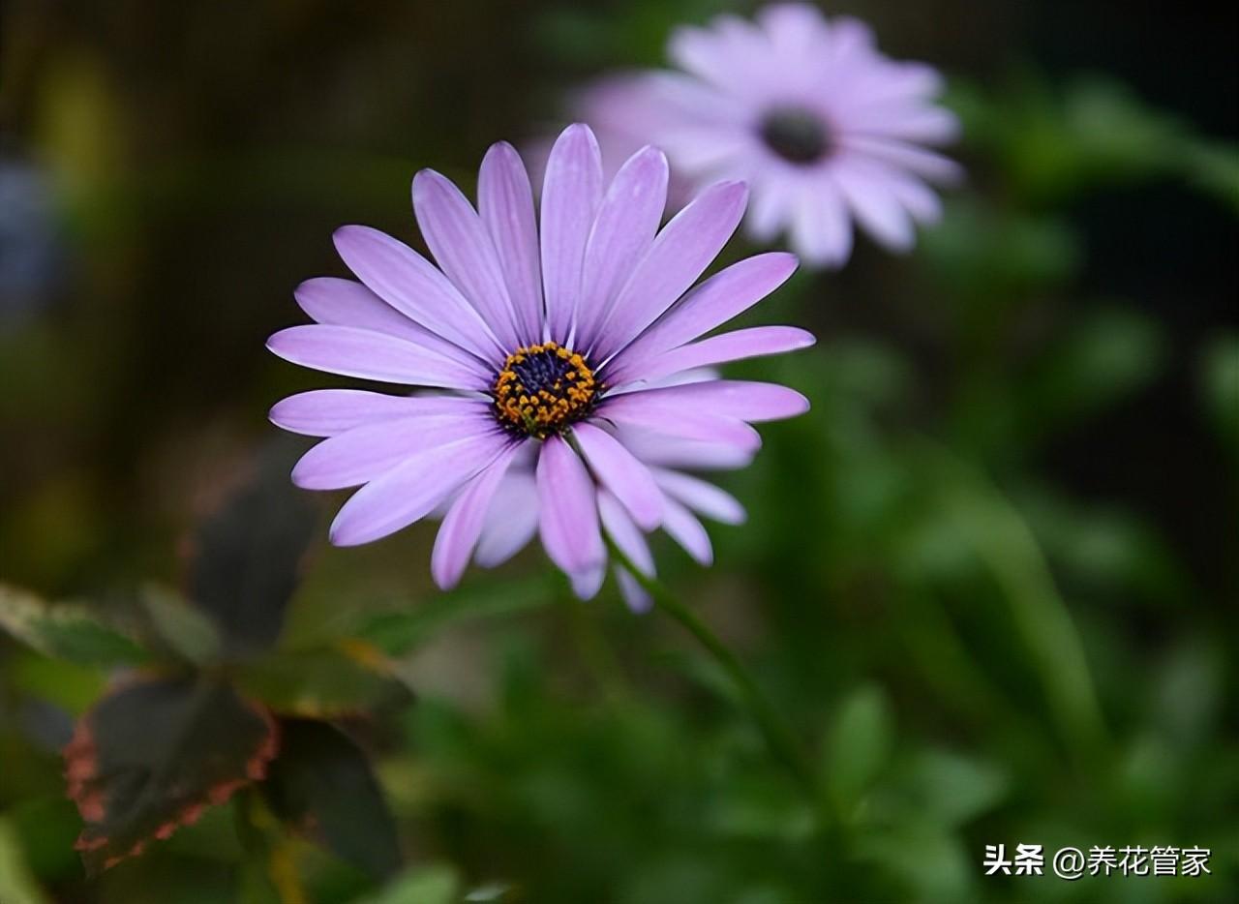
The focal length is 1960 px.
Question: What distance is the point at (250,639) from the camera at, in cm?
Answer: about 25.7 cm

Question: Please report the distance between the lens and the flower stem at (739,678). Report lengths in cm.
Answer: about 23.7 cm

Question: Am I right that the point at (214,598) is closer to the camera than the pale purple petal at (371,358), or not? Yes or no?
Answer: no

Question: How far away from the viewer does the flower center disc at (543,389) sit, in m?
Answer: about 0.224 m

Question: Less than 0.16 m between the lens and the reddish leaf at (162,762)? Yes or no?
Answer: no

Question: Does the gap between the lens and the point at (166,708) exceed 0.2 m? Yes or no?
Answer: yes

